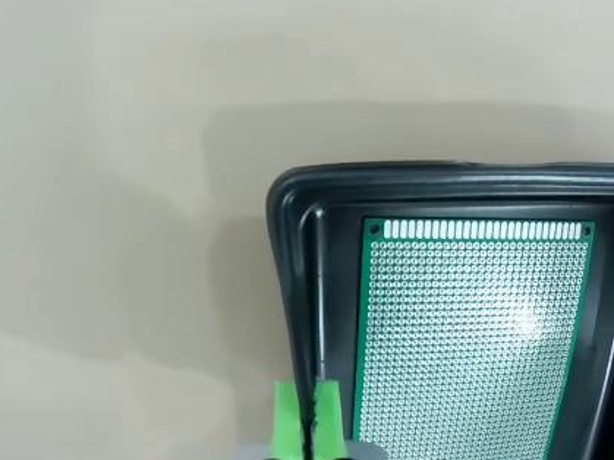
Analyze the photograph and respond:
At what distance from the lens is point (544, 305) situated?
16.8 centimetres

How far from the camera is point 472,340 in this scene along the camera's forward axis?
0.556ft

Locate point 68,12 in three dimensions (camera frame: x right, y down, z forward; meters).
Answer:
(-0.070, -0.064, 0.135)

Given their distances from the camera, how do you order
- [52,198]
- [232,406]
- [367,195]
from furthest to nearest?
[232,406], [52,198], [367,195]

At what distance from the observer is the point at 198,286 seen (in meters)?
0.159

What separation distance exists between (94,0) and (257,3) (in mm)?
48

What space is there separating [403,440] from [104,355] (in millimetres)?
108

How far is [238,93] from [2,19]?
7.8cm

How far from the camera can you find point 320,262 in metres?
0.157

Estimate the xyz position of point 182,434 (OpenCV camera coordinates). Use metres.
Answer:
(-0.044, 0.071, 0.172)

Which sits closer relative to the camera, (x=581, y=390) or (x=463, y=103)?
(x=463, y=103)

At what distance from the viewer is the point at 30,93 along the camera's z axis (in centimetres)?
14.0

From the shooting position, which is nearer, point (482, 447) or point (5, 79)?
point (5, 79)

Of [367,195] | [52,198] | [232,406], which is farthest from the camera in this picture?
[232,406]

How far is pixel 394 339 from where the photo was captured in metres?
0.166

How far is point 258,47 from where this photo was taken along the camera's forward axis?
5.60 inches

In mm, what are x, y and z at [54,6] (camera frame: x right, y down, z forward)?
(-74, -66, 135)

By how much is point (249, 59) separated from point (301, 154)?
3.1cm

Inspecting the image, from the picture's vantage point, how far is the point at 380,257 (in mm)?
159

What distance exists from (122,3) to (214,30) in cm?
2.9

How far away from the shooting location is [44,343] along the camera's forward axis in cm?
16.1

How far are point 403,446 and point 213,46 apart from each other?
14.7 centimetres

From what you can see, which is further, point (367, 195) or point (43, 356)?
point (43, 356)
